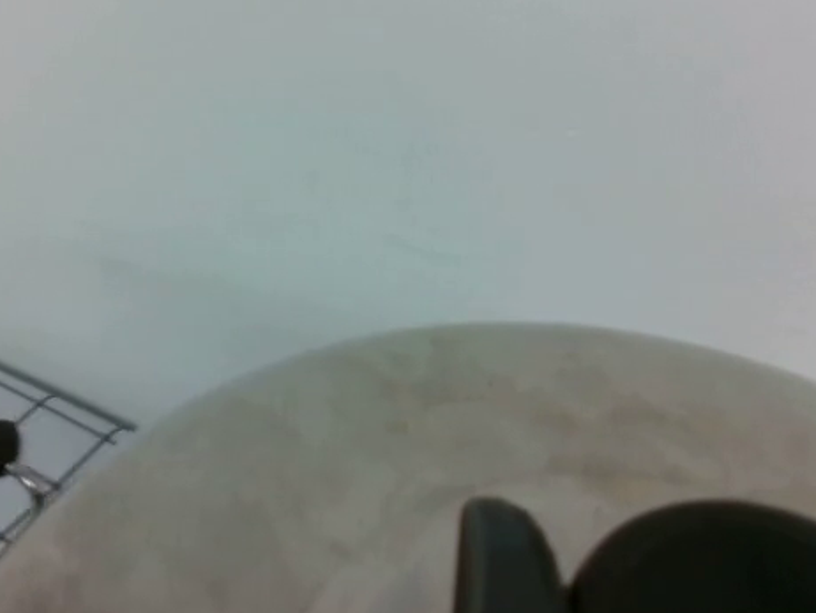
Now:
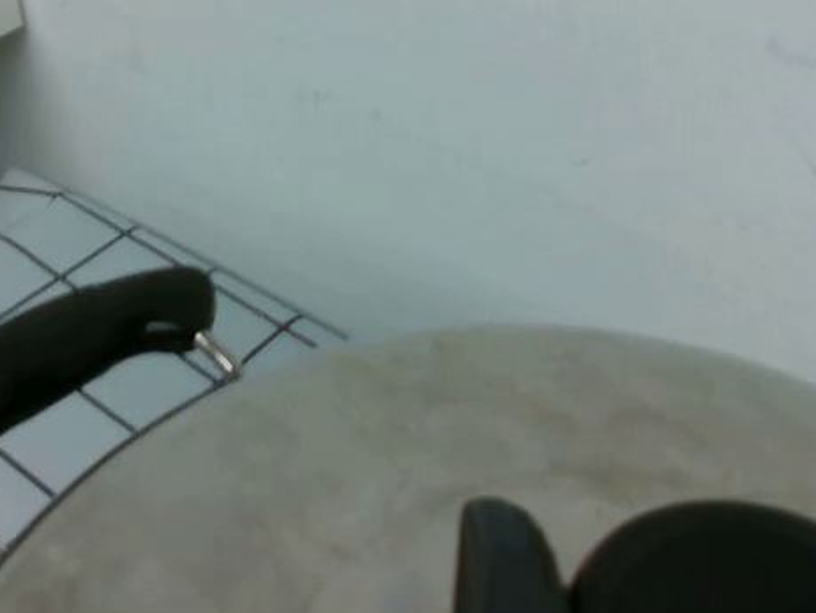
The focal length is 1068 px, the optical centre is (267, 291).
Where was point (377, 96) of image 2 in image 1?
[156, 261]
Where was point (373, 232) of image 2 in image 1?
[167, 358]
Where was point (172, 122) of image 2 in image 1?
[9, 282]
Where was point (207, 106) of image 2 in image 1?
[35, 270]
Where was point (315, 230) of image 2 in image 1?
[125, 359]
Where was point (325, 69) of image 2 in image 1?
[118, 243]
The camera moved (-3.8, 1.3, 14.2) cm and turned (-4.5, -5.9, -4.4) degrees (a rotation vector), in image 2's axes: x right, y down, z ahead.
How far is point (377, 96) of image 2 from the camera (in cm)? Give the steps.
In image 1: (156, 261)
Lens distortion: small
With the camera's turn undone = (156, 261) rotated by (4.5, 5.9, 4.4) degrees = (272, 173)
Shift in x = 272 - 377 = -105 px
Pixels from centre = 272 - 267 = 5 px
Depth = (focal length · move right - pixels from centre · move ahead) / shift = (1068 · (-3.8) - 5 · 14.2) / (-105) = (-4058.4 - 71) / (-105) = -4129.4 / (-105) = 39.3 cm
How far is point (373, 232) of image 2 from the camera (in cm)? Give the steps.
In image 1: (167, 358)
Lens distortion: small
With the camera's turn undone = (167, 358) rotated by (4.5, 5.9, 4.4) degrees = (276, 270)
Shift in x = 276 - 373 = -97 px
Pixels from centre = 276 - 267 = 9 px
Depth = (focal length · move right - pixels from centre · move ahead) / shift = (1068 · (-3.8) - 9 · 14.2) / (-97) = (-4058.4 - 127.8) / (-97) = -4186.2 / (-97) = 43.2 cm
